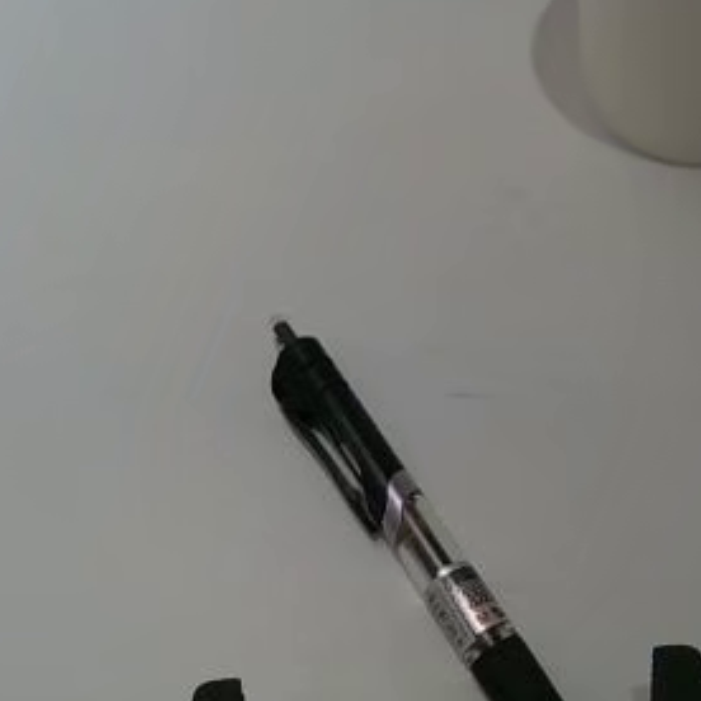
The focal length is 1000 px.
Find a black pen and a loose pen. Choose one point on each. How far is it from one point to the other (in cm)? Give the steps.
Black pen: at (445, 587), depth ≈ 22.2 cm
Loose pen: at (405, 529), depth ≈ 23.1 cm
Difference across the image ≈ 1.5 cm
Depth difference = 23.1 - 22.2 = 0.9 cm
Straight-line distance = sqrt(difference across the image^2 + depth difference^2) = sqrt(1.5^2 + 0.9^2) = 1.7 cm
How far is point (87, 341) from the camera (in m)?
0.272
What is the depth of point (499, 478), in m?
0.243
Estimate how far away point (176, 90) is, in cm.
32.1
